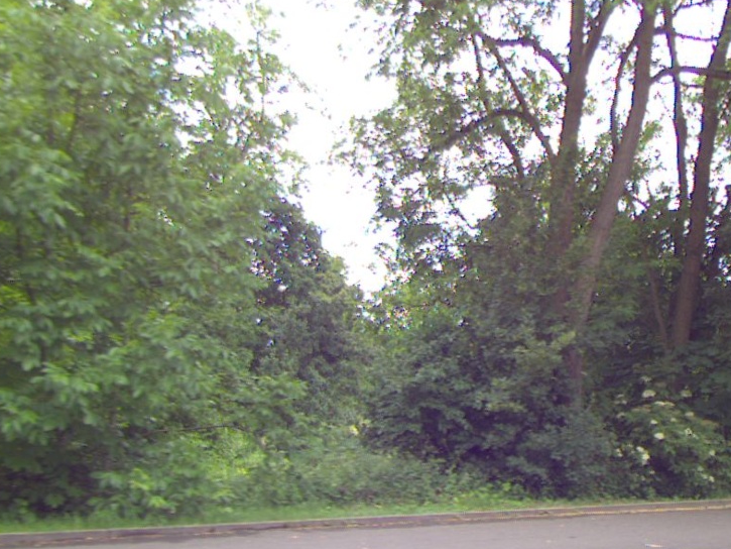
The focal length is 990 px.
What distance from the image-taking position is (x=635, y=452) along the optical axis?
1348 centimetres

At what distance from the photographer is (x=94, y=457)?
11388 mm

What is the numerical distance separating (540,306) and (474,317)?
96cm

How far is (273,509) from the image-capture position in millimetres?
9994

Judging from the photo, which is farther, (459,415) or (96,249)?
(459,415)

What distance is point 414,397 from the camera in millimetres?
13281

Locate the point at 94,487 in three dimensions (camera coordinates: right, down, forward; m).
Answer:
(-3.18, 2.40, 11.46)

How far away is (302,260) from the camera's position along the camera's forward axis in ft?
172

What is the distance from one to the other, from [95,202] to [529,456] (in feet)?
21.2

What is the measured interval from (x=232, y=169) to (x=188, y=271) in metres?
1.35

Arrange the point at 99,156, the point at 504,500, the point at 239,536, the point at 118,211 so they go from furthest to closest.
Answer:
the point at 118,211
the point at 504,500
the point at 99,156
the point at 239,536

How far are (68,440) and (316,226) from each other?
43.1 m

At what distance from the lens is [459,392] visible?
528 inches

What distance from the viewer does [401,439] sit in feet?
44.7

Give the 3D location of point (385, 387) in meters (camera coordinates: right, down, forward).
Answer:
(0.28, 1.55, 14.15)

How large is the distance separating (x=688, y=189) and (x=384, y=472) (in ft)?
24.8

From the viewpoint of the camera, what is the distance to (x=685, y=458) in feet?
45.5

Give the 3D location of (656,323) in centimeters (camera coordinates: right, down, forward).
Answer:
(471, 77, 1605)

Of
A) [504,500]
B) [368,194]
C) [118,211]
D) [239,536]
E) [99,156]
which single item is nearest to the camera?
[239,536]

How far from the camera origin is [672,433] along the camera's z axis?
13.6 meters

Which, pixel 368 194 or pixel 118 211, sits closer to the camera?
pixel 118 211

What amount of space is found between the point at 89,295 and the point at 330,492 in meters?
3.73

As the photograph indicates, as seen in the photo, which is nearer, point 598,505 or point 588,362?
point 598,505
